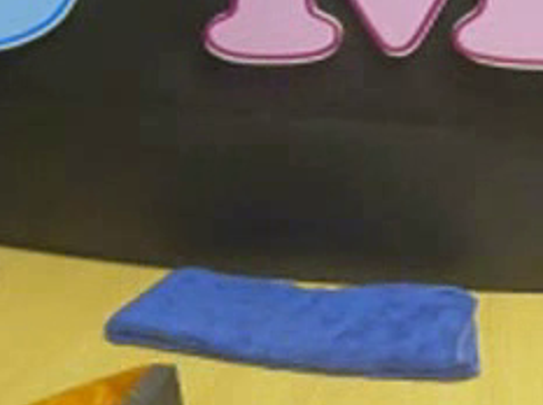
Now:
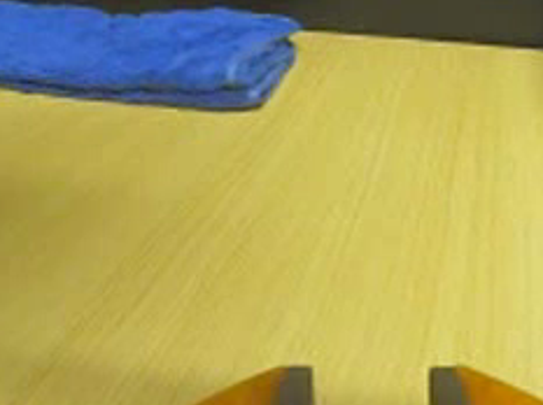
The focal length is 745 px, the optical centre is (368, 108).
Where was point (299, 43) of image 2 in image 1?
[477, 310]
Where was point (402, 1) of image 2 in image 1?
out of view
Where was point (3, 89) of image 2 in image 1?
[246, 367]
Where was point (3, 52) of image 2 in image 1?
[239, 334]
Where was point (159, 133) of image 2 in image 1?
out of view
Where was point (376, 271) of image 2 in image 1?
out of view
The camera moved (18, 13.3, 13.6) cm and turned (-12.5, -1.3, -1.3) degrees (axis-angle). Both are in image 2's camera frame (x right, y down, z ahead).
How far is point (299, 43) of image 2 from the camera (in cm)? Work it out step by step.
Same point in image 1: (477, 310)
Lens distortion: too large to triangulate
Estimated depth ≈ 63.9 cm
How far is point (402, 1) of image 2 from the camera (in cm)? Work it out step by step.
Same point in image 1: out of view, so can't triangulate
Estimated depth ≈ 63.0 cm
